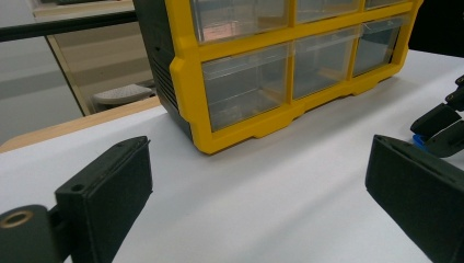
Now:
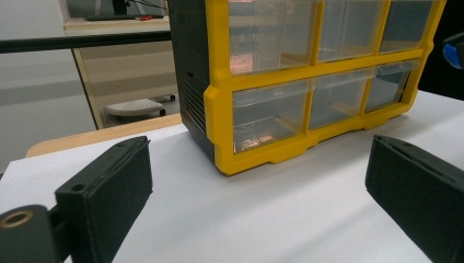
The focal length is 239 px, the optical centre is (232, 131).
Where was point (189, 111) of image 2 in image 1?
[163, 89]
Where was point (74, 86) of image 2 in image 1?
[55, 76]
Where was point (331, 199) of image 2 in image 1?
[318, 170]
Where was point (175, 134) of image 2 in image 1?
[154, 116]
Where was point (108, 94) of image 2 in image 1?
[93, 83]
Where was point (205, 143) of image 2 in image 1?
[182, 122]
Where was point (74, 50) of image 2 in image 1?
[49, 38]
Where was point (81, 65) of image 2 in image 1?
[59, 54]
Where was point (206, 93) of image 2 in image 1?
[171, 66]
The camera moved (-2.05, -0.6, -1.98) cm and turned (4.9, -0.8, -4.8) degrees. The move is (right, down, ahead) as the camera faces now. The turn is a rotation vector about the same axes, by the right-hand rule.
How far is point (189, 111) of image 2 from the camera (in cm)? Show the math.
Match in image 1: (163, 89)
Lens distortion: small
Corrected for the turn = (163, 89) rotated by (-4.9, 0.8, 4.8) degrees = (170, 105)
Disparity in x = 170 - 189 = -19 px
Pixels from centre = 170 - 232 = -62 px
Depth = (focal length · move right - pixels from centre · move ahead) / disparity = (239 · (-2.05) - (-62) · (-1.98)) / (-19) = (-489.95 - 122.76) / (-19) = -612.71 / (-19) = 32.2 cm
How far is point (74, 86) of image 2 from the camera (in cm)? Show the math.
Match in image 1: (55, 76)
Lens distortion: small
Corrected for the turn = (55, 76) rotated by (-4.9, 0.8, 4.8) degrees = (67, 84)
Disparity in x = 67 - 74 = -7 px, too small to triangulate
Depth ≈ 117.4 cm
